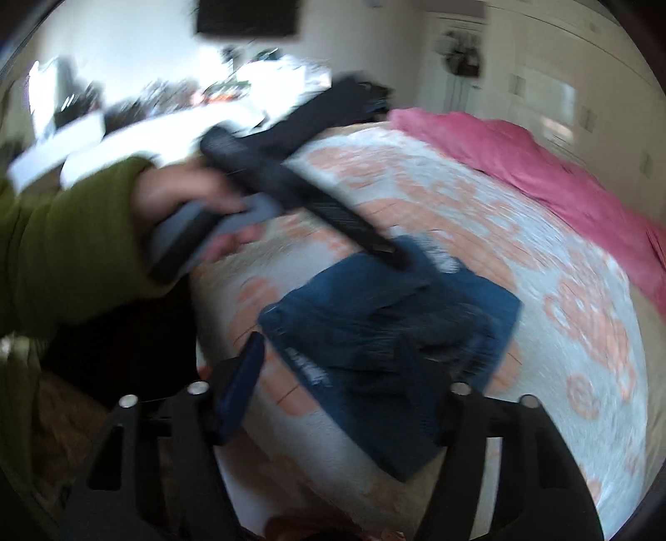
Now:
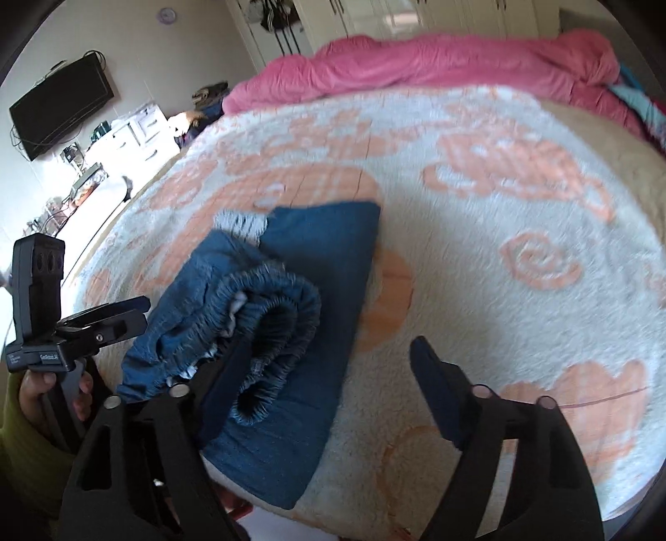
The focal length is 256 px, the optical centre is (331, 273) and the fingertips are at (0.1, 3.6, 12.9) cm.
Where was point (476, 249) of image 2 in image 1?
[556, 369]
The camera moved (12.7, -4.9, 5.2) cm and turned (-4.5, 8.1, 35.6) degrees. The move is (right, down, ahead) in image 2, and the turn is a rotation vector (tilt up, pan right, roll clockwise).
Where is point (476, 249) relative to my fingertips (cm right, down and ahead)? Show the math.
Match in image 1: (556, 369)
Lens distortion: too large to triangulate
Depth ≈ 17.4 cm
Right of the camera ≈ 11.3 cm
Down from the camera ≈ -1.8 cm
Offset = (right, down, depth) − fingertips = (11.3, -1.8, 17.4) − (0.1, 3.6, 12.9) = (11.2, -5.4, 4.5) cm
Is that point where the fingertips would close? no
